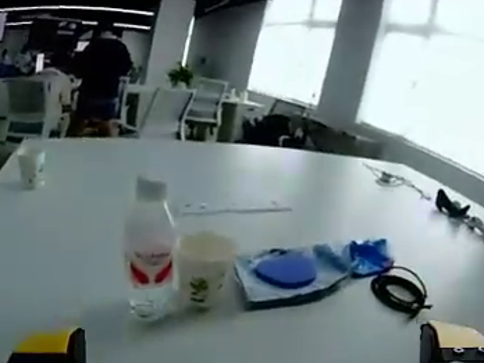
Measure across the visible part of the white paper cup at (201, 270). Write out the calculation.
Physical size ≈ 9.9 cm
Endpoints: (194, 306), (210, 233)
Size in the image = √((210 - 194)² + (306 - 233)²) = 75 px
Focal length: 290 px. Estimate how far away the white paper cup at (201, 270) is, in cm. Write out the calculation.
Depth = focal length · physical size / size in the image = 290 · 9.9 / 75 = 38.3 cm
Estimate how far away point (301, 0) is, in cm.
349.5
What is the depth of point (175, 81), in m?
3.50
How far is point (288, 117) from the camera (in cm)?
292.2
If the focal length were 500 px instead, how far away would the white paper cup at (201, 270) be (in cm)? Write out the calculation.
Depth = focal length · physical size / size in the image = 500 · 9.9 / 75 = 66.0 cm
